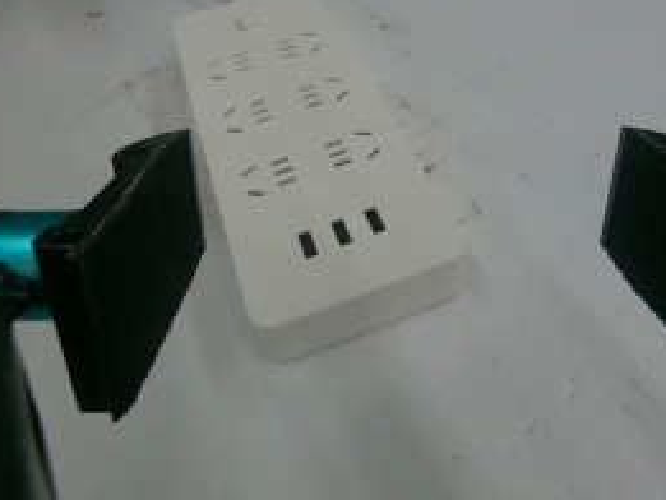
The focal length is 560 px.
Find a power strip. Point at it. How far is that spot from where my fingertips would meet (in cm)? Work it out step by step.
Where the fingertips would meet: at (403, 225), depth ≈ 11.2 cm
Power strip: at (343, 230), depth ≈ 21.7 cm
Ahead = object depth − fingertip depth = 21.7 − 11.2 = 10.5 cm
Right of the fingertips ≈ -1.5 cm
Down from the fingertips ≈ 0.8 cm
Total distance = √(ahead² + right² + down²) = √(10.5² + (-1.5)² + 0.8²) = 10.6 cm
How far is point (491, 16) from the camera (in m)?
0.350
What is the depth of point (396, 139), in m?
0.246
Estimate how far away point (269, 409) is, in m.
0.205
